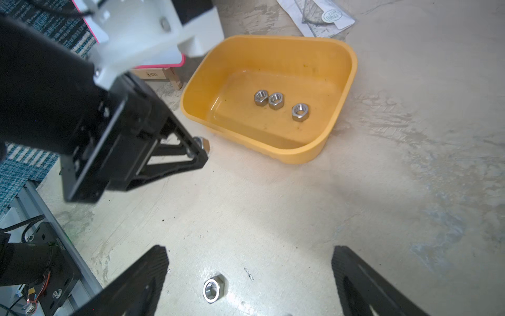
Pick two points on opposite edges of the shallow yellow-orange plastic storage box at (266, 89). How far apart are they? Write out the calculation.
Real size ≈ 16.9 cm
Edge pixels: (243, 144), (289, 36)
Size in pixels = √((289 − 243)² + (144 − 36)²) = 117 px
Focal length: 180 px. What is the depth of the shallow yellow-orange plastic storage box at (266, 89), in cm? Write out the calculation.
Depth = focal length × real size ÷ size in pixels = 180 × 16.9 ÷ 117 = 26.0 cm
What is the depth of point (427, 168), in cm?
20.2
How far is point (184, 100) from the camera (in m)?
0.299
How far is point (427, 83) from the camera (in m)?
0.235
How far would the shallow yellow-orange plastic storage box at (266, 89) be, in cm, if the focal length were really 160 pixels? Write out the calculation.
Depth = focal length × real size ÷ size in pixels = 160 × 16.9 ÷ 117 = 23.1 cm
